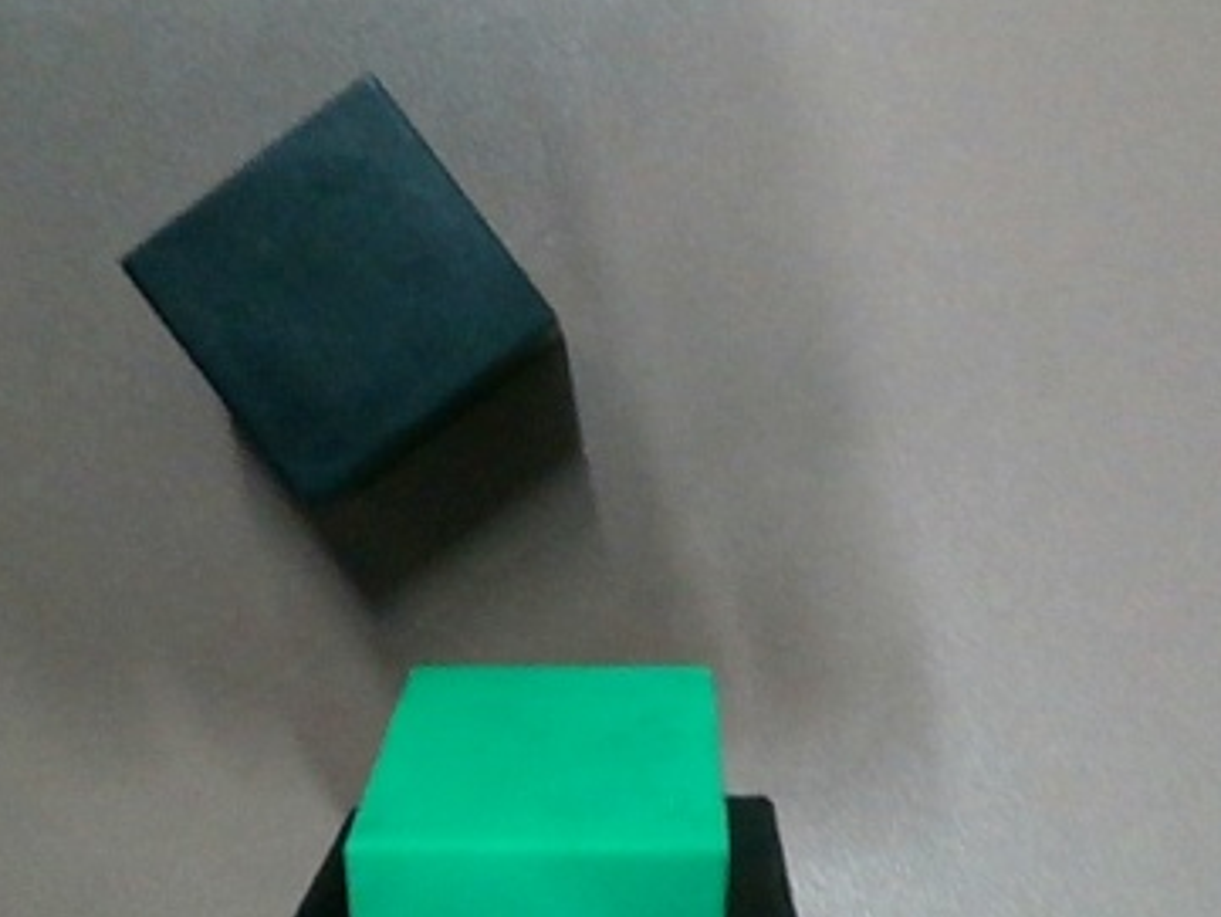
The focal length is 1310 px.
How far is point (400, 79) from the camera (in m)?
0.175
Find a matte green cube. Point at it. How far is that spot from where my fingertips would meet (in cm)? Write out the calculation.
Where the fingertips would meet: at (558, 871), depth ≈ 16.4 cm
Matte green cube: at (536, 861), depth ≈ 11.9 cm
Forward = object depth - fingertip depth = 11.9 - 16.4 = -4.5 cm
Right of the fingertips ≈ 0.1 cm
Down from the fingertips ≈ -1.7 cm
Distance = √(forward² + right² + down²) = √((-4.5)² + 0.1² + (-1.7)²) = 4.8 cm
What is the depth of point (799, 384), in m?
0.176
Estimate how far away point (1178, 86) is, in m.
0.178
